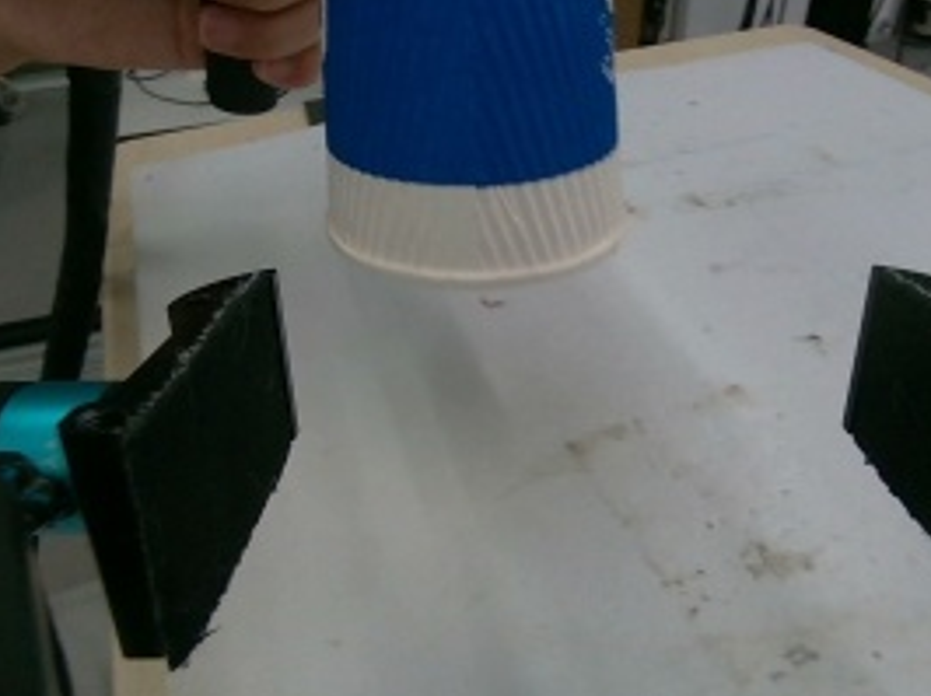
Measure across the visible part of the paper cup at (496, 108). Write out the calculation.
True span ≈ 6.6 cm
Endpoints: (326, 112), (613, 106)
Span in the image = √((613 - 326)² + (112 - 106)²) = 287 px
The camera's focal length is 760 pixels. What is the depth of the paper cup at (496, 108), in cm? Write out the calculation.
Distance = focal length × true span / span in the image = 760 × 6.6 / 287 = 17.5 cm
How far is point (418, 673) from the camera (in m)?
0.208
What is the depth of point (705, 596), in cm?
22.4
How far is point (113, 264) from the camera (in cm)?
37.2
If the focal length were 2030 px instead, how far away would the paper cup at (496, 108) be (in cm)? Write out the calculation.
Distance = focal length × true span / span in the image = 2030 × 6.6 / 287 = 46.7 cm
